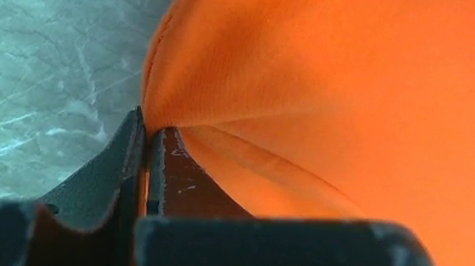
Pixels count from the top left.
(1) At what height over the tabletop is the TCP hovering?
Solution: 4.1 cm
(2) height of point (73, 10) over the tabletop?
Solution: 0.0 cm
